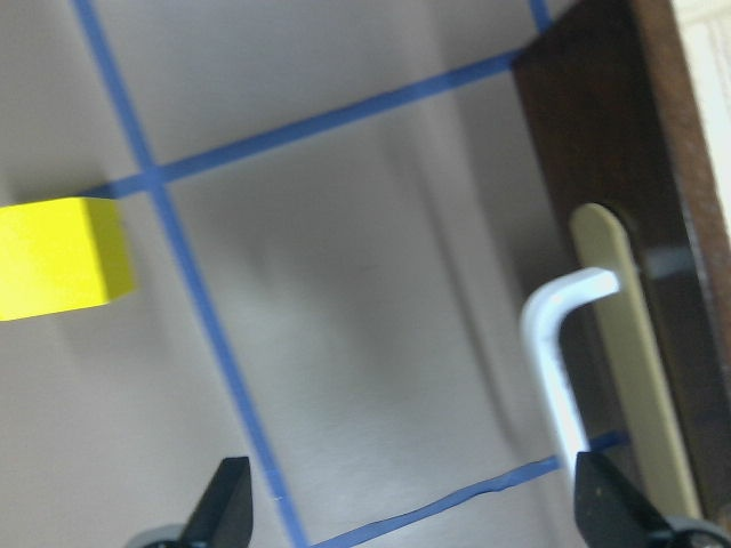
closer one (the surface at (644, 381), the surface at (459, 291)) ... The surface at (644, 381)
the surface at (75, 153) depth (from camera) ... 283 mm
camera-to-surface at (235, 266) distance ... 299 mm
